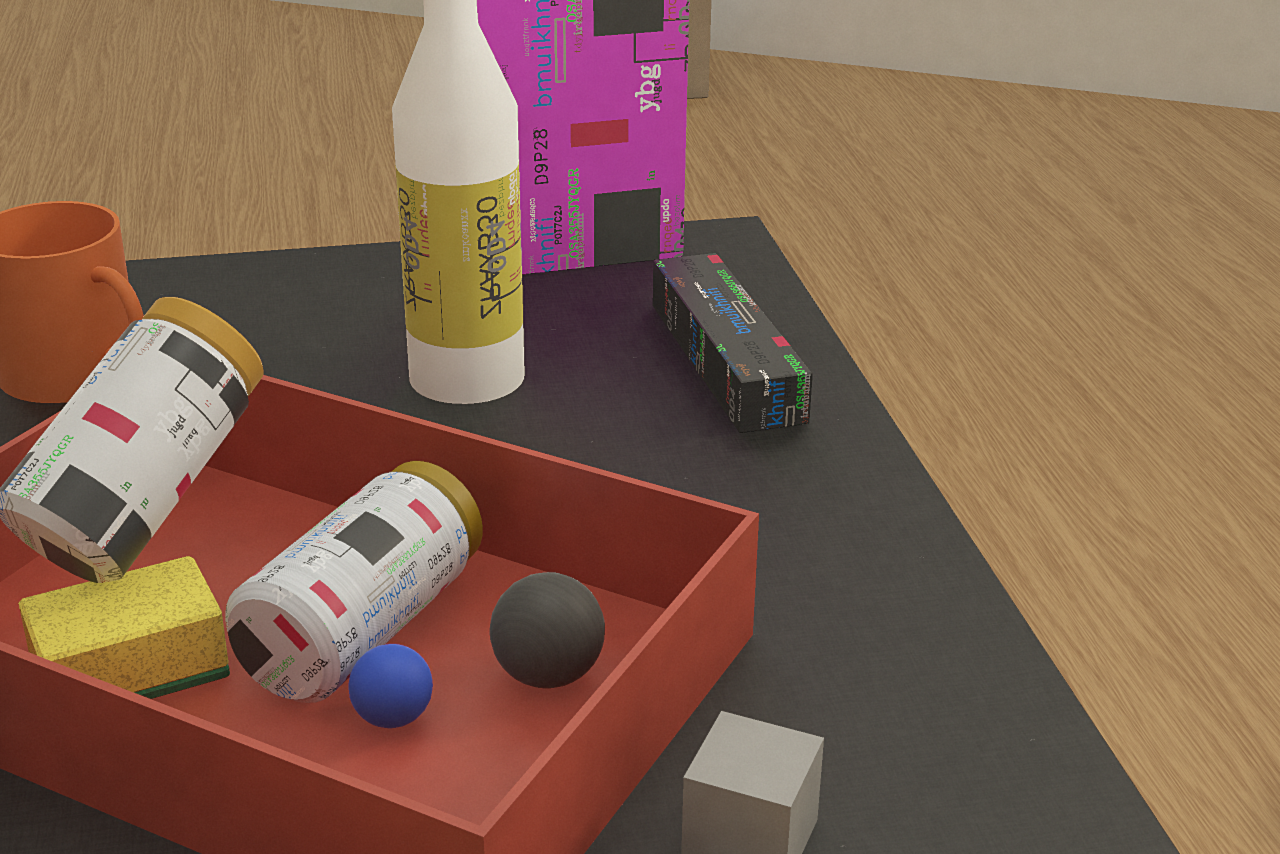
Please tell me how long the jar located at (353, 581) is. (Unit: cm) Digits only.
14.8
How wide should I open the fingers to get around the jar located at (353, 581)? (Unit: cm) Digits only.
6.5
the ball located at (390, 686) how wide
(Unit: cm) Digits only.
3.9
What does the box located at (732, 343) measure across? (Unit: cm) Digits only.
5.8
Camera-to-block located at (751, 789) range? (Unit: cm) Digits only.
72.7
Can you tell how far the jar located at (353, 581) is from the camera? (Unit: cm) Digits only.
82.5
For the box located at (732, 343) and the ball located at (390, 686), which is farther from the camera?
box
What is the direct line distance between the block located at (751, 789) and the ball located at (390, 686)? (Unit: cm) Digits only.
18.4
